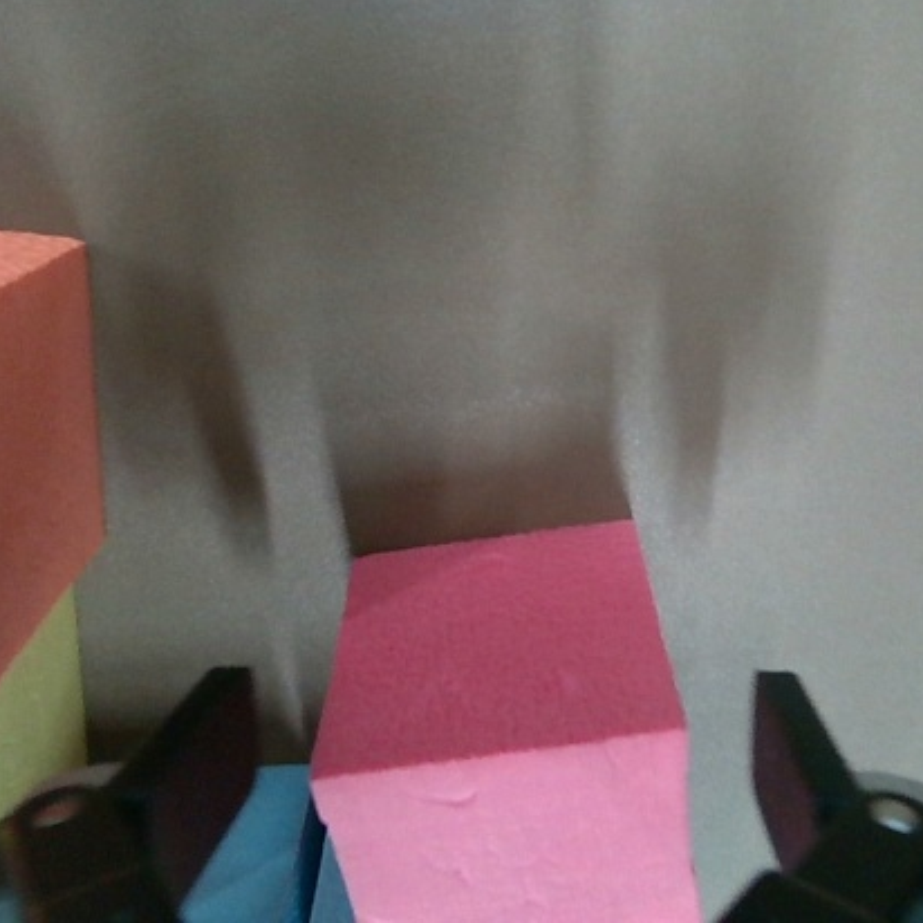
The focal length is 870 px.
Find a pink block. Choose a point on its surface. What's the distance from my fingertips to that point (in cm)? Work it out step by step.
Where the fingertips would meet: pixel (503, 723), depth: about 16.4 cm
Pink block: pixel (498, 760), depth: about 12.5 cm
Ahead = object depth - fingertip depth = 12.5 - 16.4 = -3.9 cm
Right of the fingertips: about 0.2 cm
Down from the fingertips: about -0.9 cm
Total distance = sqrt(ahead^2 + right^2 + down^2) = sqrt((-3.9)^2 + 0.2^2 + (-0.9)^2) = 4.0 cm
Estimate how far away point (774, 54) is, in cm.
14.9
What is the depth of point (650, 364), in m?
0.169
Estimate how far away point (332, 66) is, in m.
0.145
